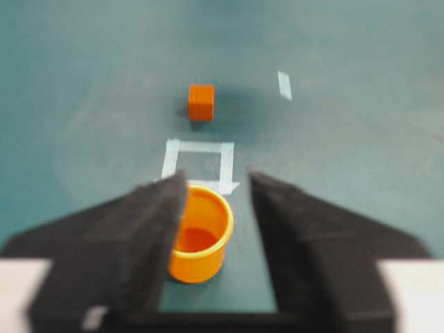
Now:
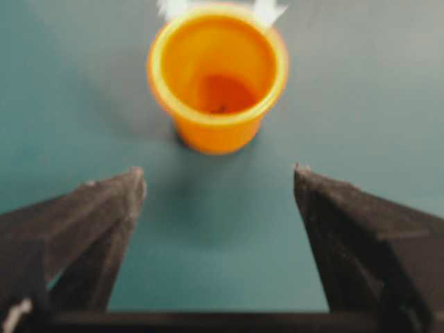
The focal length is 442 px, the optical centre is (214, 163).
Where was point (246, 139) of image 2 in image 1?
[213, 270]
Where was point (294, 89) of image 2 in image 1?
[246, 236]
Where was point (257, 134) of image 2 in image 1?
[220, 270]
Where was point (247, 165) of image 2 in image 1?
[214, 289]
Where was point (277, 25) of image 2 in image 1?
[233, 195]
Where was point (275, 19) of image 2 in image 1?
[231, 191]
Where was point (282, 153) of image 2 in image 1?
[238, 280]
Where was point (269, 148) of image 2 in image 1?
[230, 277]
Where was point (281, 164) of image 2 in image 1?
[238, 288]
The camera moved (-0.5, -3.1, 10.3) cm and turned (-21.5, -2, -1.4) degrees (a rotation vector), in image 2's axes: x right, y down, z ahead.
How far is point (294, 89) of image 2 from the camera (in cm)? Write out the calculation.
In image 1: (246, 236)
Lens distortion: small
Corrected for the turn = (246, 236) rotated by (21.5, 2, 1.4) degrees = (262, 69)
Disparity in x = 262 - 294 = -32 px
Pixels from centre = 262 - 214 = 48 px
Depth = (focal length · move right - pixels from centre · move ahead) / disparity = (442 · (-0.5) - 48 · 10.3) / (-32) = (-221 - 494.4) / (-32) = -715.4 / (-32) = 22.4 cm
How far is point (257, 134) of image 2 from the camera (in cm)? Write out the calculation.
In image 1: (220, 270)
Lens distortion: small
Corrected for the turn = (220, 270) rotated by (21.5, 2, 1.4) degrees = (235, 102)
Disparity in y = 102 - 134 = -32 px
Pixels from centre = 102 - 163 = -61 px
Depth = (focal length · move down - pixels from centre · move ahead) / disparity = (442 · (-3.1) - (-61) · 10.3) / (-32) = (-1370.2 - (-628.3)) / (-32) = -741.9 / (-32) = 23.2 cm
